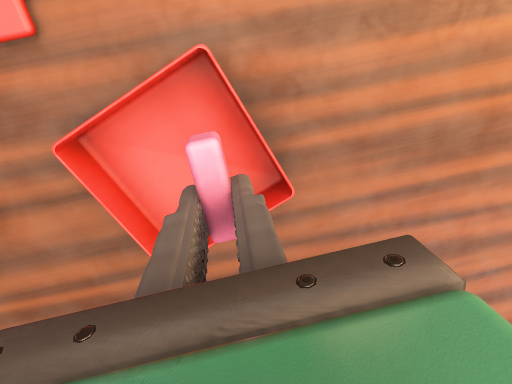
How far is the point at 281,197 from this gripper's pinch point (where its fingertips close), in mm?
129

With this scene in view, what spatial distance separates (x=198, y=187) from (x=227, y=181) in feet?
0.05

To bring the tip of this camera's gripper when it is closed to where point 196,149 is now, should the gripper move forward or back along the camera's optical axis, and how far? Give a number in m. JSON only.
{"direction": "back", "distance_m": 0.036}

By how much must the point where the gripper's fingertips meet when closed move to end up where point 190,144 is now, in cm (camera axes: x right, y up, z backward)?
(-1.0, 2.7, 3.6)

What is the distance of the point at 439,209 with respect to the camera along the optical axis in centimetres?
38.3

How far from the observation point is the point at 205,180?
15.4 centimetres

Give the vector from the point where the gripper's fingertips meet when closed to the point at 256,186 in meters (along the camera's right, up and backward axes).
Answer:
(0.023, 0.010, -0.155)

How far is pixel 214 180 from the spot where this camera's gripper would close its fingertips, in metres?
0.03

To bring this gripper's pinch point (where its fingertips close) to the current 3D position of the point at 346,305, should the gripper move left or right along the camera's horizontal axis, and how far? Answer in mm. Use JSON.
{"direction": "right", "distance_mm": 40}

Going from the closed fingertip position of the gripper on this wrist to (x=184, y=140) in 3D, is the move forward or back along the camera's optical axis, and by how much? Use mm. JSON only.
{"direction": "forward", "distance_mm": 126}

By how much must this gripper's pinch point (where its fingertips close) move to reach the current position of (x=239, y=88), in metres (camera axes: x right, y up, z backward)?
(0.006, 0.107, -0.117)

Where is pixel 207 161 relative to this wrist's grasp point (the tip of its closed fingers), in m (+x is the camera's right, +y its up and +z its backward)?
(-0.002, 0.019, 0.034)

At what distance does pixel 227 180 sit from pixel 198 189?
1.6cm

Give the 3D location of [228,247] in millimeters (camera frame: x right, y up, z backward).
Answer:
(-34, -68, -368)

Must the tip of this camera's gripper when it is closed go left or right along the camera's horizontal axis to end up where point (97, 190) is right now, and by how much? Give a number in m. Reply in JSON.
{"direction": "left", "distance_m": 0.126}

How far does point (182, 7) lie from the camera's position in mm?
270

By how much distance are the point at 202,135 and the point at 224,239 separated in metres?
0.06

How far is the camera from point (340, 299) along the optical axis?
6.1 centimetres

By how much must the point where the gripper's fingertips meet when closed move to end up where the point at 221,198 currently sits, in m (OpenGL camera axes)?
(0.004, 0.000, 0.025)

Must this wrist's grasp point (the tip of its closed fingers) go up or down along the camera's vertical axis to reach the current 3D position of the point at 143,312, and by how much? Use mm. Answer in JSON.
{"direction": "down", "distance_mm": 24}
